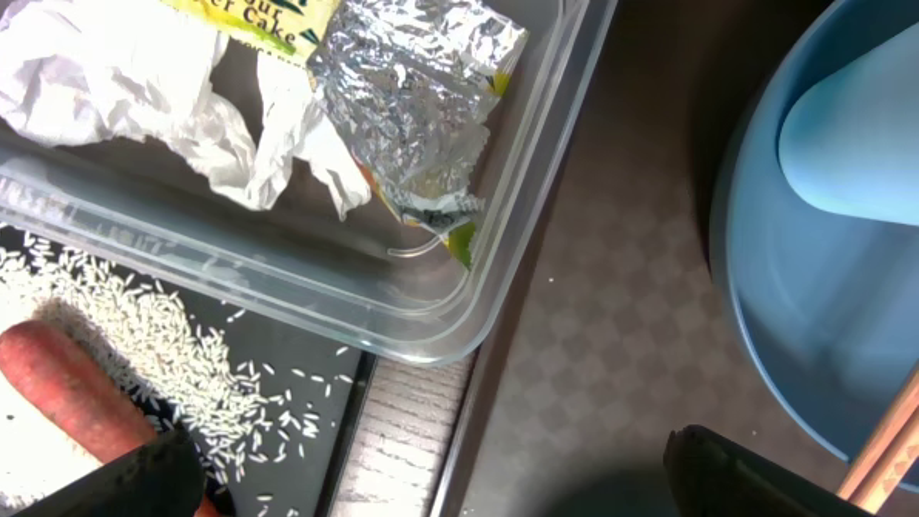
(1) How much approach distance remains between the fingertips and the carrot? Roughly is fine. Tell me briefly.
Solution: About 4 inches.
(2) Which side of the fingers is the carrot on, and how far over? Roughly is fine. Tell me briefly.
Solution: 6 inches left, more or less.
